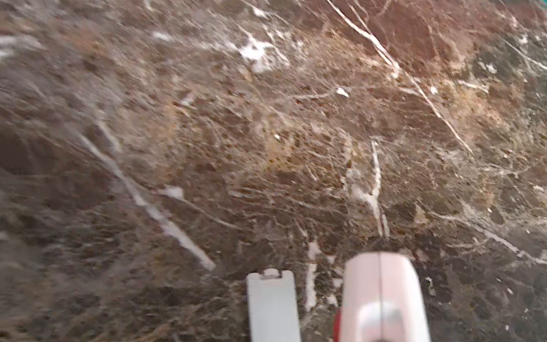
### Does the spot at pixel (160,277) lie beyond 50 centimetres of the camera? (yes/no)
No

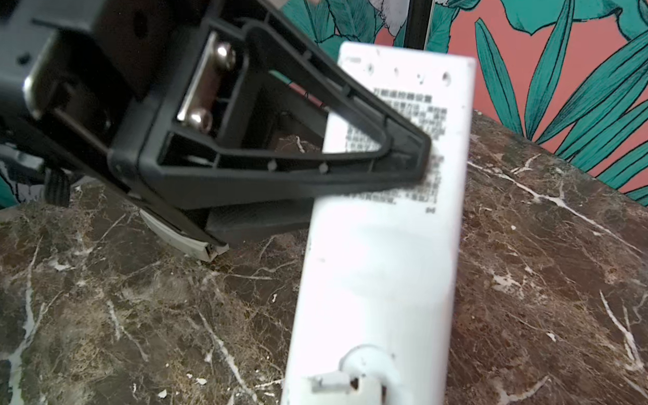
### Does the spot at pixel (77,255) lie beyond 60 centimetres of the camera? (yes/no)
No

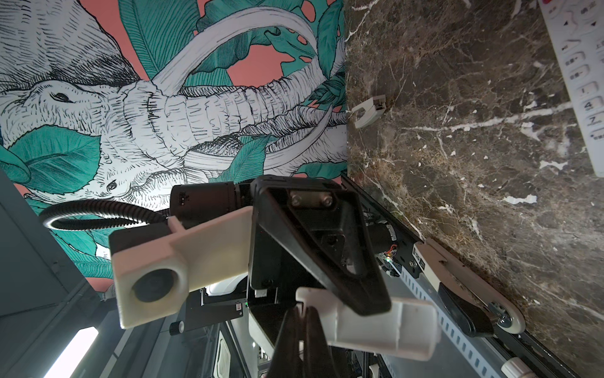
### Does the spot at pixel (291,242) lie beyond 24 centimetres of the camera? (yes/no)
No

